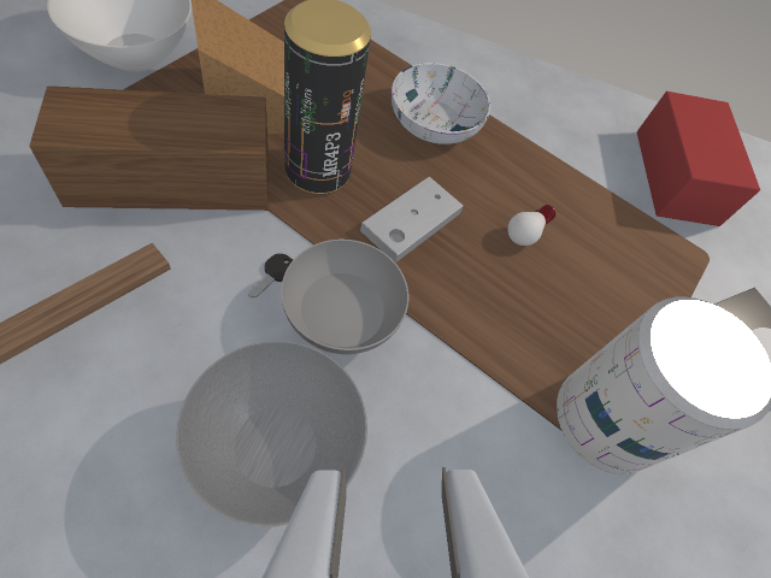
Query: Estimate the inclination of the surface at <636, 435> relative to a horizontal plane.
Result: 90°.
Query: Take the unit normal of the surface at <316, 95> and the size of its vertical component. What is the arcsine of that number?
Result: 0°.
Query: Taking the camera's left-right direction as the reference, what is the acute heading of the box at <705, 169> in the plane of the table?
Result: 86°.
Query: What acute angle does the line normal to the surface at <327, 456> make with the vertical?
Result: 46°.
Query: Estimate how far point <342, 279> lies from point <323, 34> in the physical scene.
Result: 0.16 meters.
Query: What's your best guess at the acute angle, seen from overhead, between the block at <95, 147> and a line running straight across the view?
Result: 6°.
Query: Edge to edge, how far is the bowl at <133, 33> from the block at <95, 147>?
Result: 0.06 meters.
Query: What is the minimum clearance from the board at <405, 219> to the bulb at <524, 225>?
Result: 0.04 meters.
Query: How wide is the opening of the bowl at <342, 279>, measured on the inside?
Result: 0.08 meters.
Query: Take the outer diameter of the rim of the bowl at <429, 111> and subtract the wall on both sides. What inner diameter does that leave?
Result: 0.08 meters.
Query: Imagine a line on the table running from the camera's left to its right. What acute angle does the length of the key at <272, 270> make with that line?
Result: 54°.
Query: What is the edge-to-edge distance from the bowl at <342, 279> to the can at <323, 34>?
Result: 0.06 meters.
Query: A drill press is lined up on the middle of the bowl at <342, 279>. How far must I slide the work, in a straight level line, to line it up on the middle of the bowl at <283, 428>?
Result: 0.10 meters.
